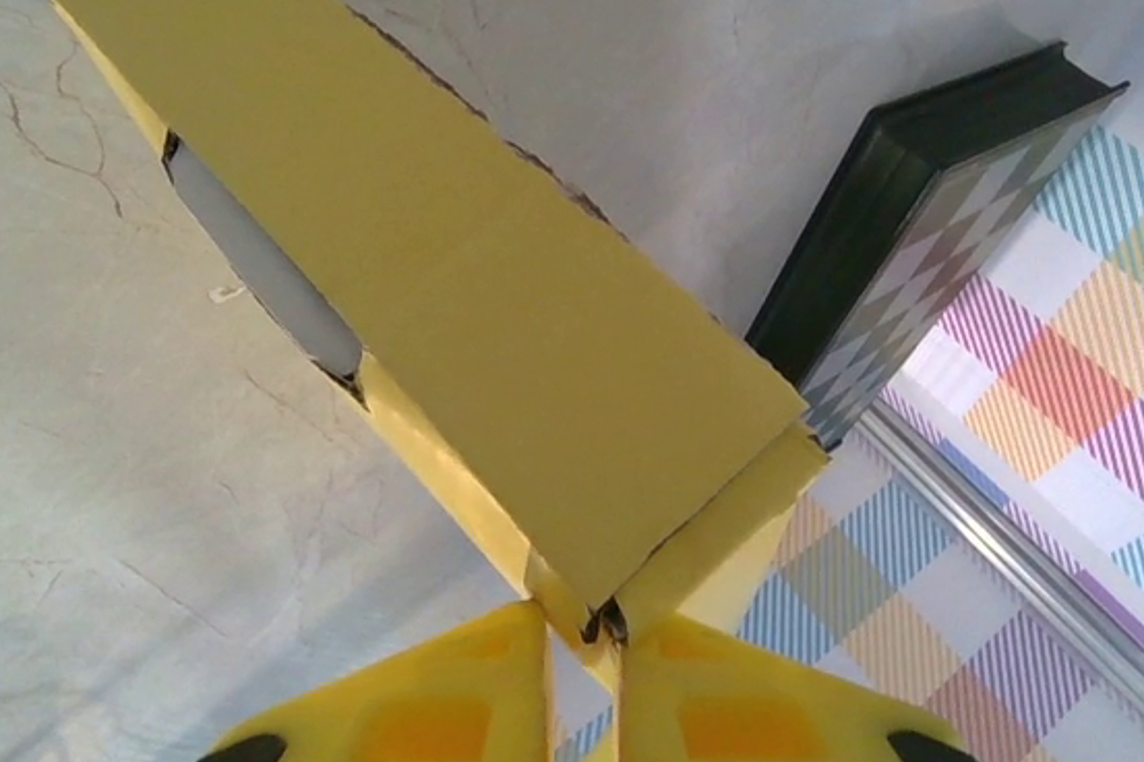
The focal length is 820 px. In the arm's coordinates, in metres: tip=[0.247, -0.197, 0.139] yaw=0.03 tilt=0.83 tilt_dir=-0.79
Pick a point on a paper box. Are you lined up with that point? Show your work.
Paper box: pixel (462, 276)
Going straight down, the gripper lands at: (517, 561)
Gap right in the image ≈ 0.013 m (measured in the arm's xy plane; from this camera angle, the point appears left of the landing spot)
Gap up in the image ≈ 0.019 m
Image right, in the arm's axes = (cos(yaw), sin(yaw)) = (cos(0.03), sin(0.03)) = (1.000, 0.030)
Image up, in the arm's axes = (-sin(yaw), cos(yaw)) = (-0.030, 1.000)
Move = gap right × image right + gap up × image up = 0.013 × (1.000, 0.030) + 0.019 × (-0.030, 1.000) = (0.012, 0.019) m
Target = tip + move = (0.247, -0.197) + (0.012, 0.019) = (0.259, -0.178) m
Distance to move = √(0.012² + 0.019²) = 0.022 m
Lined up (within 0.02 m)? 0.022 ≥ 0.02, so no
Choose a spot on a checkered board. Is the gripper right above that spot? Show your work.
Checkered board: pixel (938, 235)
Going straight down, the gripper lands at: (517, 561)
Gap right in the image ≈ 0.289 m
Gap up in the image ≈ -0.225 m (measured in the arm's xy plane; from this camera angle, the point appears above the landing spot)
Image right, in the arm's axes = (cos(yaw), sin(yaw)) = (cos(0.03), sin(0.03)) = (1.000, 0.030)
Image up, in the arm's axes = (-sin(yaw), cos(yaw)) = (-0.030, 1.000)
Move = gap right × image right + gap up × image up = 0.289 × (1.000, 0.030) + (-0.225) × (-0.030, 1.000) = (0.296, -0.216) m
Target = tip + move = (0.247, -0.197) + (0.296, -0.216) = (0.543, -0.413) m
Distance to move = √(0.296² + (-0.216)²) = 0.366 m
Lined up (within 0.02 m)? 0.366 ≥ 0.02, so no
